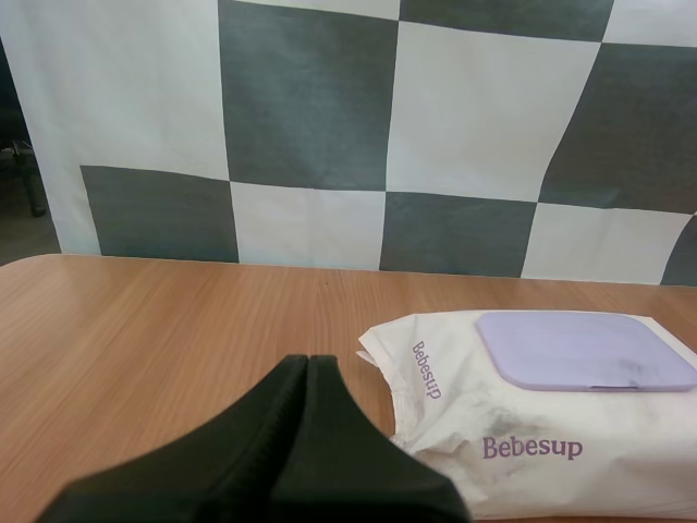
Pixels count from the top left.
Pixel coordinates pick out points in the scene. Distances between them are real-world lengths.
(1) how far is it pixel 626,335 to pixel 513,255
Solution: ~21.1 cm
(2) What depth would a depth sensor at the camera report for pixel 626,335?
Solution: ~24.1 cm
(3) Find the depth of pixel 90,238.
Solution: ~44.7 cm
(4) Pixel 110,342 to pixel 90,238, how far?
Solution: ~17.2 cm
